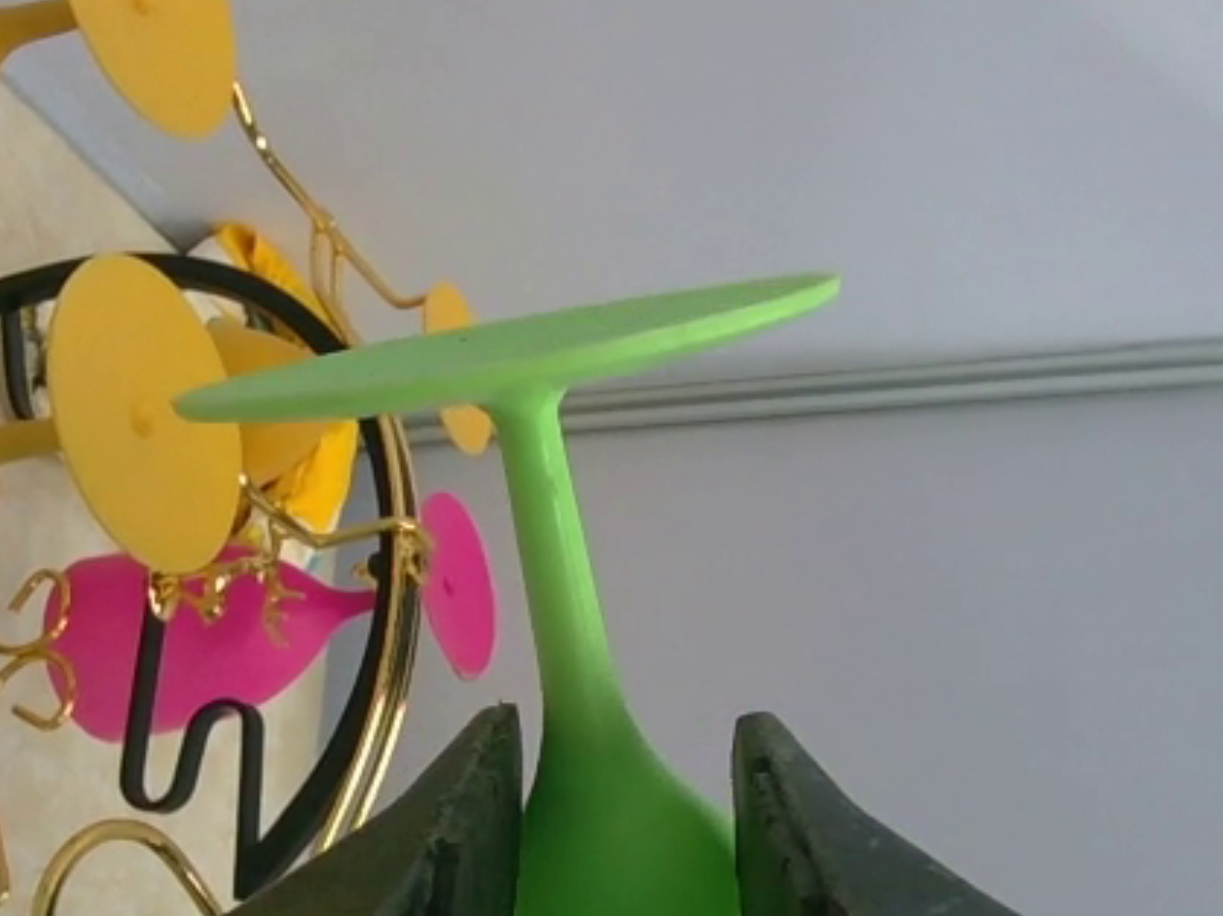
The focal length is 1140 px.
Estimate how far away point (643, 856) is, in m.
0.129
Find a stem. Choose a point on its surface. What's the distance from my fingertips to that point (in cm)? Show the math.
Where the fingertips would meet: at (629, 735), depth ~ 14.9 cm
Stem: at (579, 672), depth ~ 13.3 cm
Forward = object depth - fingertip depth = 13.3 - 14.9 = -1.6 cm
Right of the fingertips ~ -0.6 cm
Down from the fingertips ~ -0.9 cm
Total distance = sqrt(forward**2 + right**2 + down**2) = sqrt((-1.6)**2 + (-0.6)**2 + (-0.9)**2) = 1.9 cm
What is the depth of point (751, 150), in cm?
69.2
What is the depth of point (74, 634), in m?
0.454
